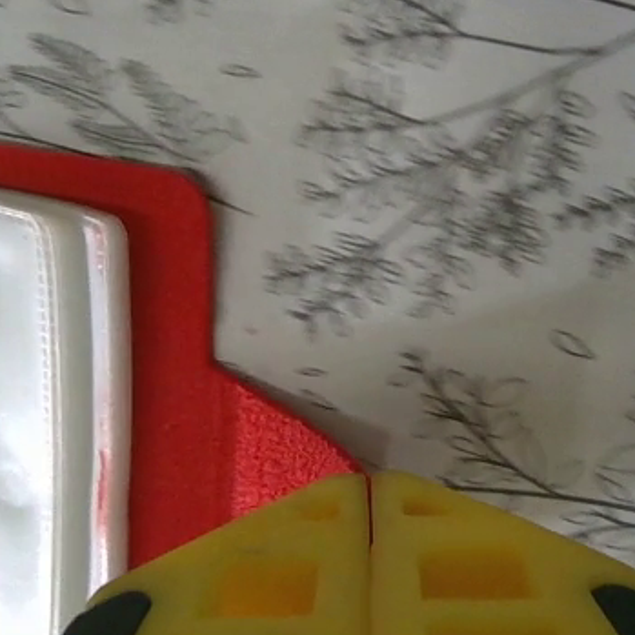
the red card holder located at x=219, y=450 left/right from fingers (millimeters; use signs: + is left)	23
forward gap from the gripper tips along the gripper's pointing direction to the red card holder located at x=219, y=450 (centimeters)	1.6
